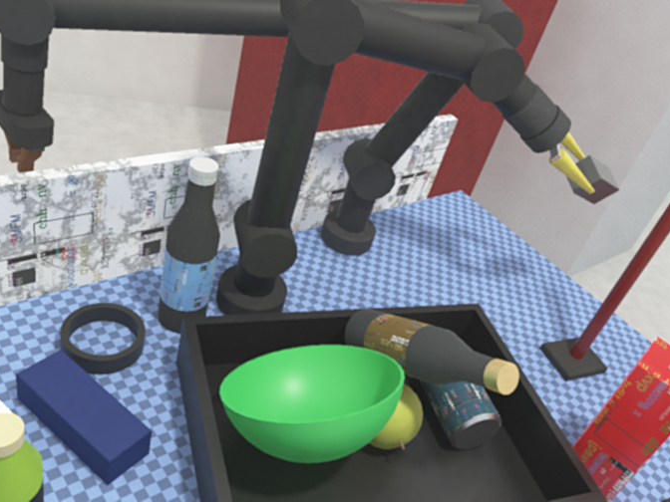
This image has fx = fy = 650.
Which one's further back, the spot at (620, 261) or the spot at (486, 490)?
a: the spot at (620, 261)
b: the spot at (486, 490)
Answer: a: the spot at (620, 261)
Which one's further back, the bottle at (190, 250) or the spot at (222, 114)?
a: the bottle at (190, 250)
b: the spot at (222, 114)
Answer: b: the spot at (222, 114)
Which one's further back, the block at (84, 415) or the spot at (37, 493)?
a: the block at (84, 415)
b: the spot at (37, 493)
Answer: a: the block at (84, 415)
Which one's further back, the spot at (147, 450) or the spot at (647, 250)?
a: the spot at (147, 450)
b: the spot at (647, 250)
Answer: b: the spot at (647, 250)
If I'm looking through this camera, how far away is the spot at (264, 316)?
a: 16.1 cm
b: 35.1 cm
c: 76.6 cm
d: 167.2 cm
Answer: c: 76.6 cm
